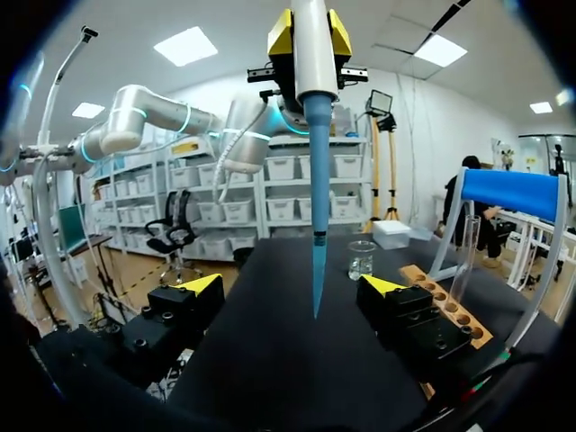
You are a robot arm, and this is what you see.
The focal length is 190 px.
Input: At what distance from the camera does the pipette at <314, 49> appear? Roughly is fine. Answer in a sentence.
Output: The pipette at <314, 49> sits about 8 cm away.
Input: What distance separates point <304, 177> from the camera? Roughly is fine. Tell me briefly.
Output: Somewhere near 189 cm.
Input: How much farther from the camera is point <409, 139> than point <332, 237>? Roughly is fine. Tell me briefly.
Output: Roughly 142 cm.
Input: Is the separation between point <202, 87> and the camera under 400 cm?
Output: Yes
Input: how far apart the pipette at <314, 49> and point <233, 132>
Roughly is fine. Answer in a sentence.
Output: I'd say 29 cm.
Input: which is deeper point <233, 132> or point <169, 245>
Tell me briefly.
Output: Probably point <169, 245>.
